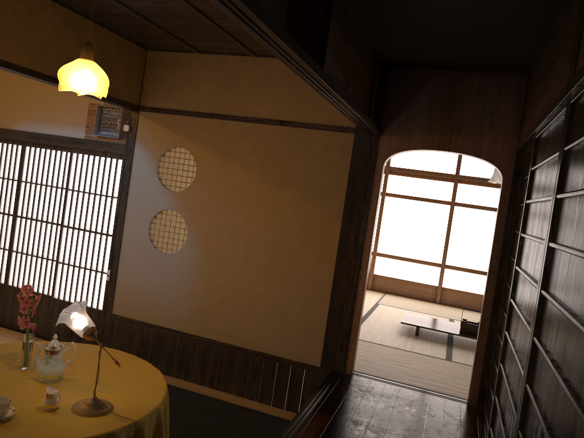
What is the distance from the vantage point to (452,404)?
389 cm

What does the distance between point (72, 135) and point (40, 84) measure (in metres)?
0.69

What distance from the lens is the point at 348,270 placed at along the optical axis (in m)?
4.23

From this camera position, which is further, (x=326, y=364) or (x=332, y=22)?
(x=326, y=364)

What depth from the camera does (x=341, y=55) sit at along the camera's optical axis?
121 inches

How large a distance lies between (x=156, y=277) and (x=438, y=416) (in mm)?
2754

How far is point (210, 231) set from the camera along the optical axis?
4.65m

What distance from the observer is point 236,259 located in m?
4.56

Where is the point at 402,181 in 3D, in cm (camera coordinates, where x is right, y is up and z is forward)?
(269, 55, 1233)

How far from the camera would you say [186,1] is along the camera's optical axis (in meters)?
3.37

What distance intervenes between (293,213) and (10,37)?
248 centimetres

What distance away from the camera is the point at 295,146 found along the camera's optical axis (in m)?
4.40

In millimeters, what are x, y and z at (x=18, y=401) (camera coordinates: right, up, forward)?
(-1327, -955, 2454)

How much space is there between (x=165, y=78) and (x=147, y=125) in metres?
0.48

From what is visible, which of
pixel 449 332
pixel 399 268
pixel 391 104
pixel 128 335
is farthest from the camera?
pixel 399 268

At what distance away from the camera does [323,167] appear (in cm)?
432

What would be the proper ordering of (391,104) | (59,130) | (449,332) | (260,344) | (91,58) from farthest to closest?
(449,332) → (59,130) → (260,344) → (391,104) → (91,58)

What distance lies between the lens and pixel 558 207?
6.60 feet

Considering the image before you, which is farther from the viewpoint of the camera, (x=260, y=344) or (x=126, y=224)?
(x=126, y=224)

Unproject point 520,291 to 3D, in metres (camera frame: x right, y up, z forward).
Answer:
(1.22, -0.46, 2.70)

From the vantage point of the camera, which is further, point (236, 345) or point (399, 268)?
point (399, 268)

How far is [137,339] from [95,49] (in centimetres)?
268

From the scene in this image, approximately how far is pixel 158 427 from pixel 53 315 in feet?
10.3
